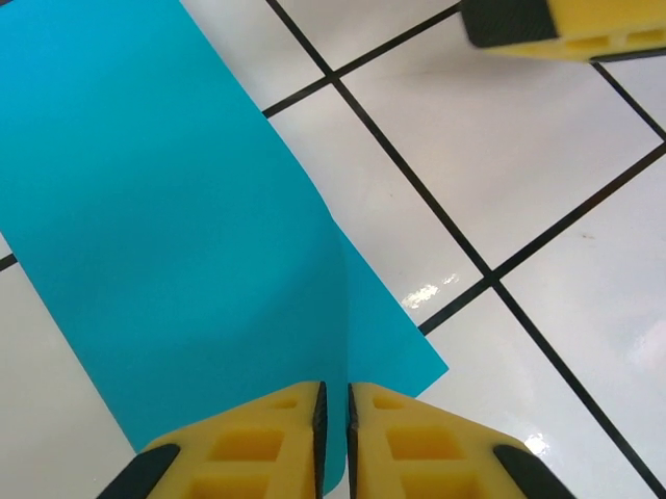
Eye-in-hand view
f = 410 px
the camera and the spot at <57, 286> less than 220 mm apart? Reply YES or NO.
YES

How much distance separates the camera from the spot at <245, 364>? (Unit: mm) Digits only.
134

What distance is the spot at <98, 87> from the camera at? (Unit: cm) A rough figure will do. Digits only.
16

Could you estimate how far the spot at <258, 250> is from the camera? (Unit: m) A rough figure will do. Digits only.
0.14

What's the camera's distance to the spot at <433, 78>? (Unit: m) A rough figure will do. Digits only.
0.17

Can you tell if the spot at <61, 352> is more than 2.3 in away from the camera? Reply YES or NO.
YES

